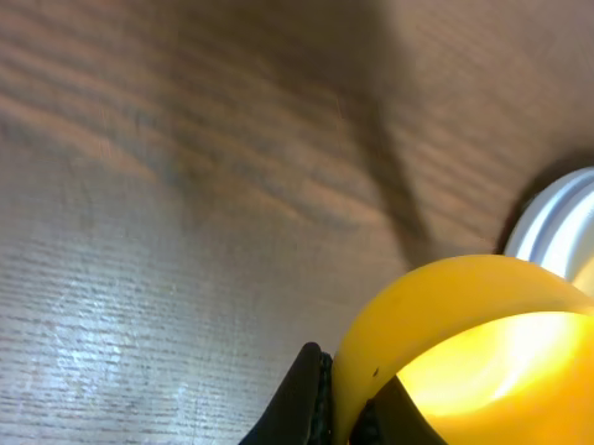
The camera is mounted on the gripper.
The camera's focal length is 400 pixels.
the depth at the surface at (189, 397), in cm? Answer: 20.9 centimeters.
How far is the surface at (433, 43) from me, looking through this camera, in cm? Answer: 21.9 centimeters.
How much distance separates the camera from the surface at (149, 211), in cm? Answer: 19.2 centimeters.
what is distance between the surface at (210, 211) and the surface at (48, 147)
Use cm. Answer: 7.0 centimeters.
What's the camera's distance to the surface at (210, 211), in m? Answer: 0.199 meters.
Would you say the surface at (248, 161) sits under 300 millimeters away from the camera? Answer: Yes.
